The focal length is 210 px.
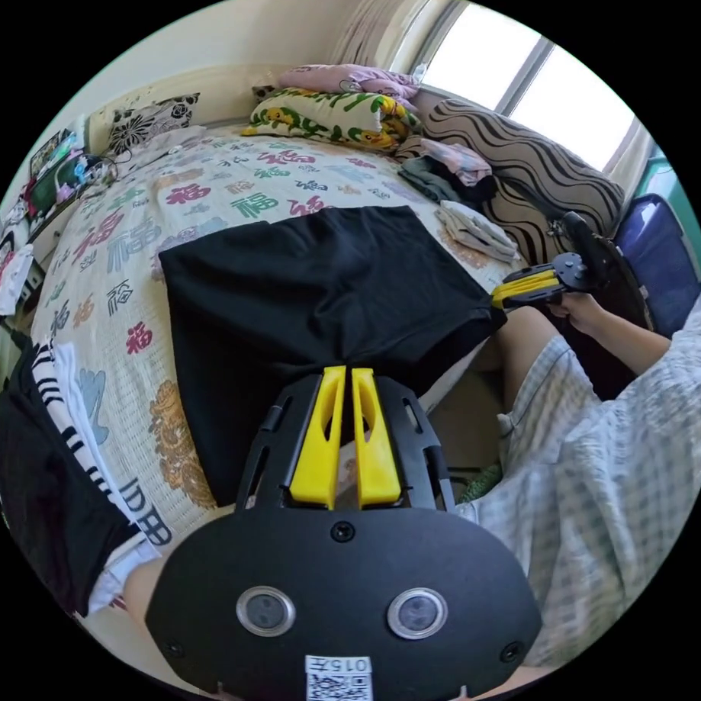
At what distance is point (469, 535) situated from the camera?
39 mm

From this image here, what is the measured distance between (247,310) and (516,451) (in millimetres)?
450

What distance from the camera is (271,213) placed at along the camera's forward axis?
0.384 metres

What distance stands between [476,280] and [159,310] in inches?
25.09

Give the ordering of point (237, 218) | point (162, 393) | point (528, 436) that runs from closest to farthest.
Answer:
point (162, 393), point (528, 436), point (237, 218)

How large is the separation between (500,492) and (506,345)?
33.8cm

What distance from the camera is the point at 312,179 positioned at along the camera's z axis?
49.7cm

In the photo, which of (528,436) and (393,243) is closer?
(528,436)

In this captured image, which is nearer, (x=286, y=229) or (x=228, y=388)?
(x=228, y=388)

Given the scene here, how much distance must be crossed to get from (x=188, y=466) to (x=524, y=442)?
46.2 cm

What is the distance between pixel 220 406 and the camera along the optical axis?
206 millimetres

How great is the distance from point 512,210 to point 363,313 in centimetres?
96.9

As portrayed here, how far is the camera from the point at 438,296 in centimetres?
36.7

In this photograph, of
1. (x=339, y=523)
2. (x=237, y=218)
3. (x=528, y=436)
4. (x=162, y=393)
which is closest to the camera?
(x=339, y=523)

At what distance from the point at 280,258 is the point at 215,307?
0.119 metres

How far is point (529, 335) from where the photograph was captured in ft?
1.220

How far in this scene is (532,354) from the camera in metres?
0.347

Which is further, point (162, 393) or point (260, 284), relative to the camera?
point (260, 284)

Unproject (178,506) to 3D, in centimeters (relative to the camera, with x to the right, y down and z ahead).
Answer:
(-18.8, 16.7, 14.6)

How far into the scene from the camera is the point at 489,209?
73.5cm

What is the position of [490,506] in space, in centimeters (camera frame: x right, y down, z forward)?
(17.5, 19.0, 18.7)

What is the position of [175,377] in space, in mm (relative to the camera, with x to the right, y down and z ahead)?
(-217, 31, 212)

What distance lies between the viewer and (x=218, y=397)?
21.0cm
